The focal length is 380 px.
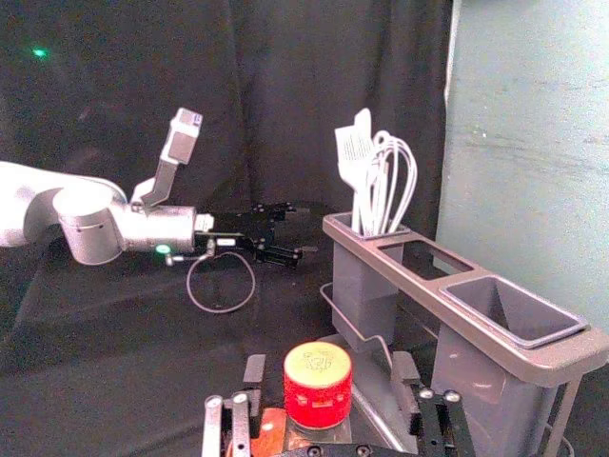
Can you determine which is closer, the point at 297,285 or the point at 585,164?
the point at 297,285

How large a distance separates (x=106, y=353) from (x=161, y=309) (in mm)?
93

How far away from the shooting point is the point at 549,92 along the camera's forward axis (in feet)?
2.316

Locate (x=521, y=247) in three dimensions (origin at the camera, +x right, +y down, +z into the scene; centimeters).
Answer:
(47.5, 3.8, 81.0)

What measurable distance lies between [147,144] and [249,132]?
0.226 meters

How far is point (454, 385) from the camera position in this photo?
237 millimetres

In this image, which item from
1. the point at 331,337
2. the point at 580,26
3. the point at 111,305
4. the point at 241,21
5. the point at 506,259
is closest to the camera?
the point at 331,337

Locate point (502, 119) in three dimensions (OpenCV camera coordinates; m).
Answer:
(0.429, -0.237, 0.802)

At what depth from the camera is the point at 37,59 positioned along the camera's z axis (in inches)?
26.54

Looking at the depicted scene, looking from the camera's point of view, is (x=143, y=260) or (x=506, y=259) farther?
(x=506, y=259)

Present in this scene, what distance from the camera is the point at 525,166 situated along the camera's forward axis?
77.3cm

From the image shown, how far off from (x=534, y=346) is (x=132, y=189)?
2.712 feet

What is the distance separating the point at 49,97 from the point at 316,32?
21.93 inches

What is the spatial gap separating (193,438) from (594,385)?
1.308 feet

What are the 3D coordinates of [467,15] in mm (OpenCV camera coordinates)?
(368, -481, 834)

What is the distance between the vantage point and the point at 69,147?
75.4 cm

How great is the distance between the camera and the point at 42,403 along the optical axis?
1.178 ft

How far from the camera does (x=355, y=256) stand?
33.4cm

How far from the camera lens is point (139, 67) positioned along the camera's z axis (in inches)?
28.91

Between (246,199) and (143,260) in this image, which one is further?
(246,199)

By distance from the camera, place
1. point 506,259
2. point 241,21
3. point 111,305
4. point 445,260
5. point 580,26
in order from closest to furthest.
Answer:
point 445,260
point 111,305
point 580,26
point 241,21
point 506,259

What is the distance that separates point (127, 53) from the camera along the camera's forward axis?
2.360ft

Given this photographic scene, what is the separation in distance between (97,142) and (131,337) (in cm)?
49.1
